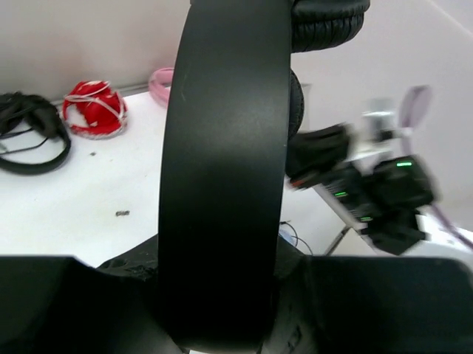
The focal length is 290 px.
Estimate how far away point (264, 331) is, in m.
0.065
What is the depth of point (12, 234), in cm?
51.9
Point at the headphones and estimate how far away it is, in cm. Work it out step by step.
Pixel: (33, 110)
Endpoints: (35, 95), (35, 174)
Span in the image = 174 − 95 = 79 px
Real span ≈ 17.1 cm
Distance = focal length × real span ÷ span in the image = 290 × 17.1 ÷ 79 = 62.8 cm
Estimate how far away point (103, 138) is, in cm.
71.4
